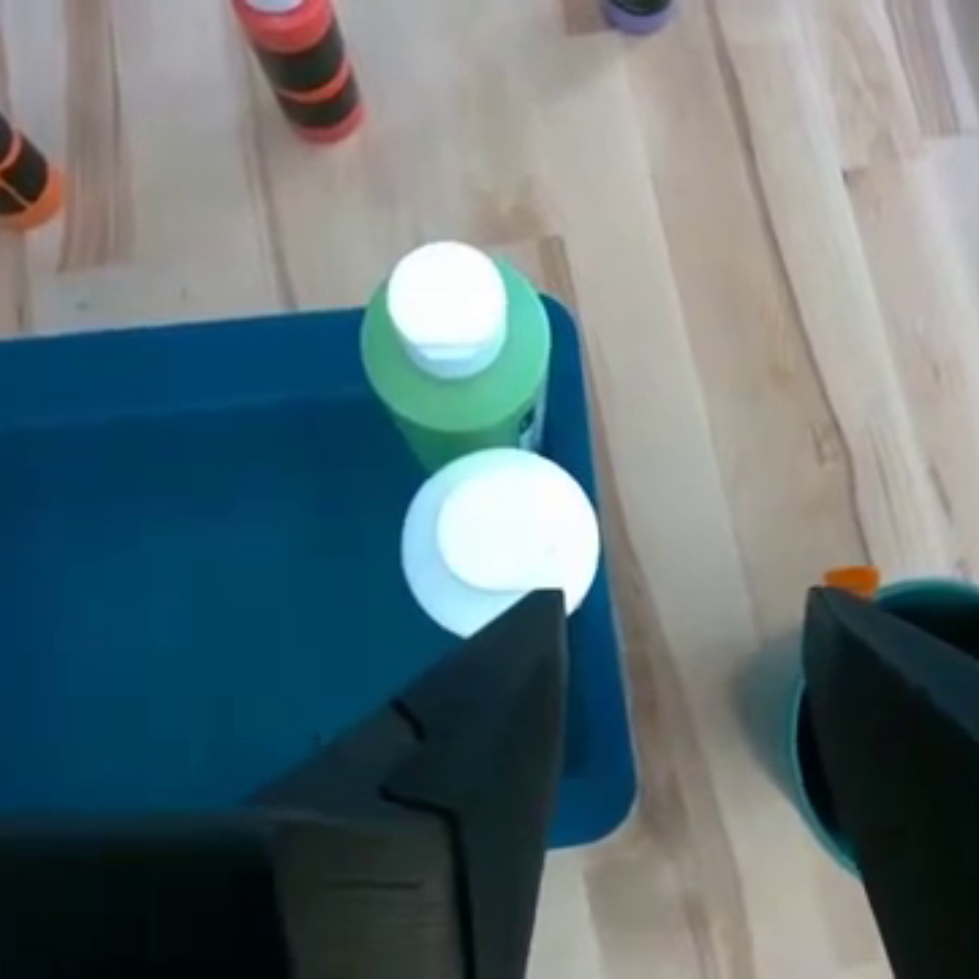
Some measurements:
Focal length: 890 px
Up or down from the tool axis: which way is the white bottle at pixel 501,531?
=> It's down in the gripper's frame.
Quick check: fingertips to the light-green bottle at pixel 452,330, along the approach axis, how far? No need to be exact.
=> 107 mm or so.
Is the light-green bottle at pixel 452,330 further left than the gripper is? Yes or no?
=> yes
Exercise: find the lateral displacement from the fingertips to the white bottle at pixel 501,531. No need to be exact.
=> 37 mm to the left.
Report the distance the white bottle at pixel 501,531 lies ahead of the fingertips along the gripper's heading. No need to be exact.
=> 84 mm in the pointing direction.
